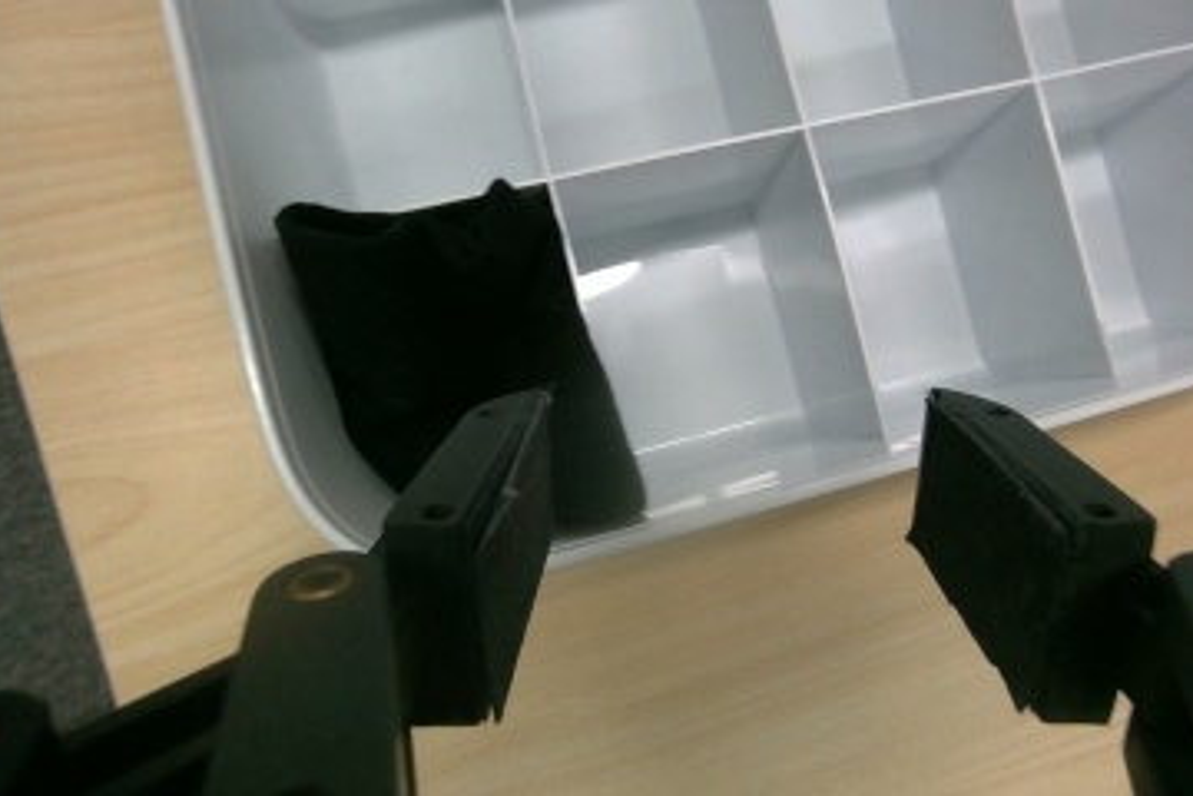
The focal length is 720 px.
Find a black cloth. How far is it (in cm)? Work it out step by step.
Position in the image: (445, 313)
Edge pixels: (341, 401), (583, 322)
Size in pixels = sqrt((583 - 341)**2 + (401 - 322)**2) = 255 px
Actual size ~ 5.8 cm
Depth = focal length * actual size / size in pixels = 720 * 5.8 / 255 = 16.4 cm
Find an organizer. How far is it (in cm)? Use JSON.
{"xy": [1015, 200], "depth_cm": 19.9}
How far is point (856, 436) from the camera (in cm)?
18.6
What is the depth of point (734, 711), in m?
0.220
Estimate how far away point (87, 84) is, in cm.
20.3
